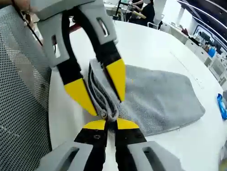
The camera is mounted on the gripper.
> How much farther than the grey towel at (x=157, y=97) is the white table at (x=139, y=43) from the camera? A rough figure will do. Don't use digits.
Two hundred one millimetres.
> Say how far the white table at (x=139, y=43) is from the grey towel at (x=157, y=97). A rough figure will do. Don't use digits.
Three hundred nine millimetres.
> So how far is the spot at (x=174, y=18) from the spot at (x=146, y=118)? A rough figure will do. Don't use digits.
Five thousand eight hundred eighty-two millimetres.
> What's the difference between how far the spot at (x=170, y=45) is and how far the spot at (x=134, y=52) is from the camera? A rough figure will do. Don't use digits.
Two hundred nineteen millimetres.
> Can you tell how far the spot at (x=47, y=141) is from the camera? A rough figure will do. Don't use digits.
One hundred fourteen millimetres.
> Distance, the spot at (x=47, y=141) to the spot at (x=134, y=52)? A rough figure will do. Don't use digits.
Three hundred seventy-one millimetres.
